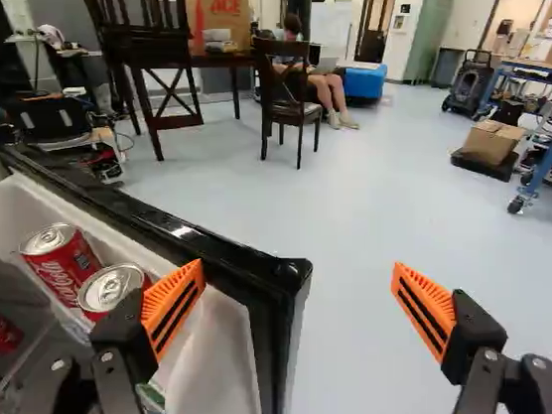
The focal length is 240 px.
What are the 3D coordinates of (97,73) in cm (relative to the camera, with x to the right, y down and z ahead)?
(-170.7, -128.3, 247.6)

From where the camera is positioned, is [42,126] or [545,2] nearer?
[42,126]

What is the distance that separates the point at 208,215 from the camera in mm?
1473

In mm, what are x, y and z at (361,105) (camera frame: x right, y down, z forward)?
(1461, -1716, 3918)

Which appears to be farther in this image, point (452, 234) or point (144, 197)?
point (144, 197)

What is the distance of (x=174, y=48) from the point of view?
1.71 metres

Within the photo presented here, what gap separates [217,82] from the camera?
140.13 inches

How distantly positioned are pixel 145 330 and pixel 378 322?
1.02 m

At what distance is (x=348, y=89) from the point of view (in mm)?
3622

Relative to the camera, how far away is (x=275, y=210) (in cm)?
152.4

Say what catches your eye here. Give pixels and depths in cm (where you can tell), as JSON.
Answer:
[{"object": "fridge door", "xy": [207, 253]}, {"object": "box", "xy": [222, 15], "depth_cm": 210.8}, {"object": "soda cans", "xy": [59, 263]}, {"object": "chair", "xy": [285, 104], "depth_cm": 188.5}, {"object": "door shelf", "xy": [227, 363]}, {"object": "floor", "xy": [391, 194], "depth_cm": 171.0}]

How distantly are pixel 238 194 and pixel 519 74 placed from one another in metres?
4.35

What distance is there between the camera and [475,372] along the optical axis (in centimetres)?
8.5

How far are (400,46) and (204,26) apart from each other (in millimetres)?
5290

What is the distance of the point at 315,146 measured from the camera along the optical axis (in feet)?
7.54

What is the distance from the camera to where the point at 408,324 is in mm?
910

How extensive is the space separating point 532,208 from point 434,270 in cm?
127.8

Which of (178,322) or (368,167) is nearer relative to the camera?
(178,322)
